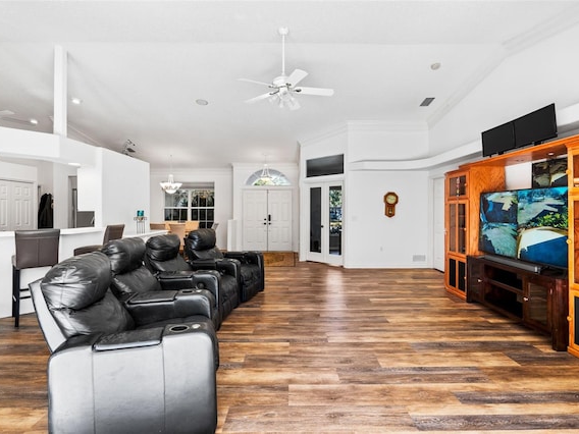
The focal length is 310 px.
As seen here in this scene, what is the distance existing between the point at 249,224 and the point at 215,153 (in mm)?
2509

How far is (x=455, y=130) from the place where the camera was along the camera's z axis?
5811mm

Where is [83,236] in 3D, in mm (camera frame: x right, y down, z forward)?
(-3331, 321, 5036)

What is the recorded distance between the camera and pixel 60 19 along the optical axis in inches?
160

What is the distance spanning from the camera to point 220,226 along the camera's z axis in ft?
36.4

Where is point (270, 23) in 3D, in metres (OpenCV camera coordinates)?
(-0.24, -2.49, 3.95)

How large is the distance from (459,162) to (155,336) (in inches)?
235

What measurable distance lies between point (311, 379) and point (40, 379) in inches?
82.4

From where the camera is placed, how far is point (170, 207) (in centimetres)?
1137

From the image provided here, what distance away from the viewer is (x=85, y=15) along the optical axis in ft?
12.9

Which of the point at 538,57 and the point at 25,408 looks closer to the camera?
the point at 25,408

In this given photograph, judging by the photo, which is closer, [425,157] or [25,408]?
[25,408]

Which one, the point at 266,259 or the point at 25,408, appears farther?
the point at 266,259

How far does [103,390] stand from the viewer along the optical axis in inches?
63.5

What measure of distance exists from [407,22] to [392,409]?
4.27 m

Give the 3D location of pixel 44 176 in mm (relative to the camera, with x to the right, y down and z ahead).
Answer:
(-6282, -1034, 8019)

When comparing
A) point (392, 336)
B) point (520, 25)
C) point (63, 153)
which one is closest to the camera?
point (392, 336)

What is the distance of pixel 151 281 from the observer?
10.2ft

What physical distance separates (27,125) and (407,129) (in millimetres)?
9477

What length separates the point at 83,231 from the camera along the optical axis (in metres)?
4.85

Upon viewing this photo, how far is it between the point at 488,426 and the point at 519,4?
13.9 feet

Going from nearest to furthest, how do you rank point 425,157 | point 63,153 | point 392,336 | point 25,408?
point 25,408
point 392,336
point 63,153
point 425,157

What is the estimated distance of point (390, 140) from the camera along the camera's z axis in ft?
23.0
